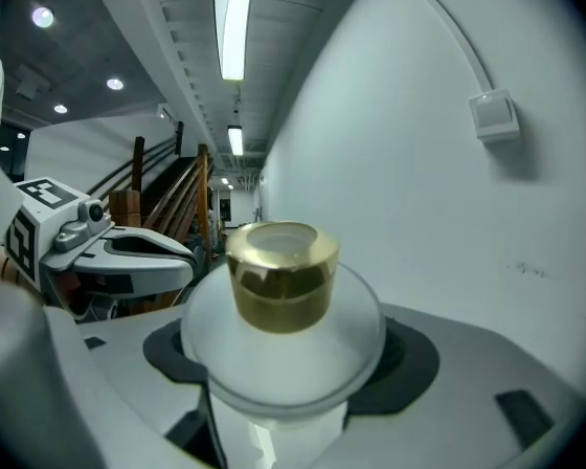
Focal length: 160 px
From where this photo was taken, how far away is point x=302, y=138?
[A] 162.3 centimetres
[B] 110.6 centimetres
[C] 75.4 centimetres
B
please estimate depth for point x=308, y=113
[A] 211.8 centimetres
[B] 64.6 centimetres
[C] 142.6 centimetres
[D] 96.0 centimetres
D
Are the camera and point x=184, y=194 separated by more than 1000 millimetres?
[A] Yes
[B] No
A
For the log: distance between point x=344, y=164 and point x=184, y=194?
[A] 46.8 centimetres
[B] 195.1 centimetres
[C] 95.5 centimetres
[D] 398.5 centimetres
B
